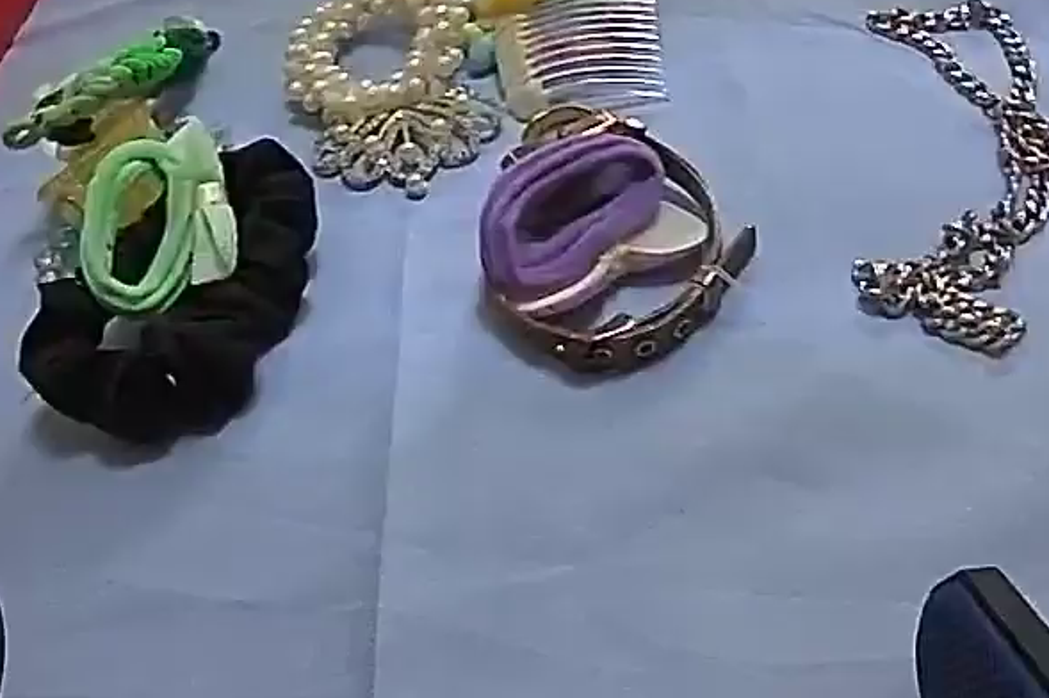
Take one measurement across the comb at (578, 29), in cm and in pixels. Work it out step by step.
Actual span ≈ 4.9 cm
Endpoints: (495, 39), (660, 21)
Apparent span = √((660 - 495)² + (39 - 21)²) = 166 px
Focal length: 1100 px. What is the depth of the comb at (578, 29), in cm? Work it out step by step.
Distance from the camera = focal length · actual span / apparent span = 1100 · 4.9 / 166 = 32.5 cm
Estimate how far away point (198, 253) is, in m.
0.259
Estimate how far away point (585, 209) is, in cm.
25.9
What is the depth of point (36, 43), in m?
0.391
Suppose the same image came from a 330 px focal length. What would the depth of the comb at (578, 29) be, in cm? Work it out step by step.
Distance from the camera = focal length · actual span / apparent span = 330 · 4.9 / 166 = 9.7 cm
